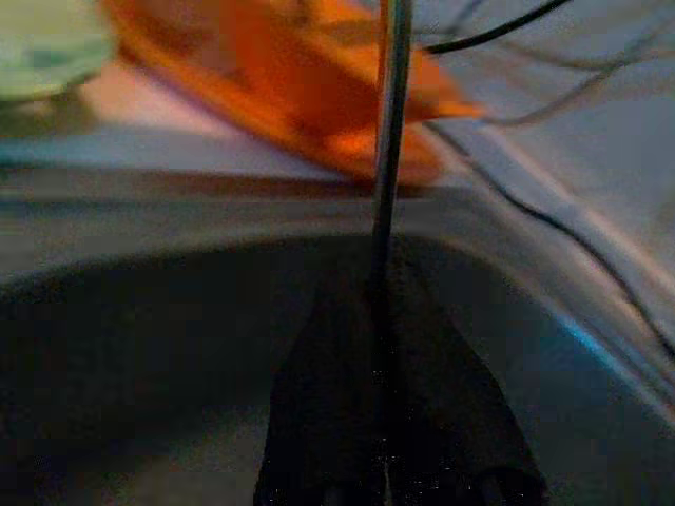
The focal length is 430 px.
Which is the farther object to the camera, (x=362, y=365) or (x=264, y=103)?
(x=264, y=103)

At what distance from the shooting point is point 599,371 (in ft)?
0.874

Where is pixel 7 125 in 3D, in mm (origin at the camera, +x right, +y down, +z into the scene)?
(-106, -39, 136)

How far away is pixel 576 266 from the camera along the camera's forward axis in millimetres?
341

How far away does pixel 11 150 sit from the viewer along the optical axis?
131mm

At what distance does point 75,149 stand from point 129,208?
0.030 m

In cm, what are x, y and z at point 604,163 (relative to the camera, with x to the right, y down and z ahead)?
(21.7, -6.8, 34.4)

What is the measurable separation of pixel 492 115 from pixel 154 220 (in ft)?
1.145

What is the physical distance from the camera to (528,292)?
0.930ft

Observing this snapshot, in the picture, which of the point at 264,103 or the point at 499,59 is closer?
the point at 264,103

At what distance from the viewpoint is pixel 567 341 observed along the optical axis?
0.275m

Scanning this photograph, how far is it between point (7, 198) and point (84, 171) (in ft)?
0.090

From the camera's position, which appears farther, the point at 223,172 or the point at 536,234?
the point at 536,234

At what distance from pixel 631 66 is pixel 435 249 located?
0.212 meters

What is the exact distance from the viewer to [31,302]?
0.363ft

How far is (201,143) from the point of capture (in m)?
0.196

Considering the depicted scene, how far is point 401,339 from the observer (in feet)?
0.221

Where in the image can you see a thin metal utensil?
(388, 137)
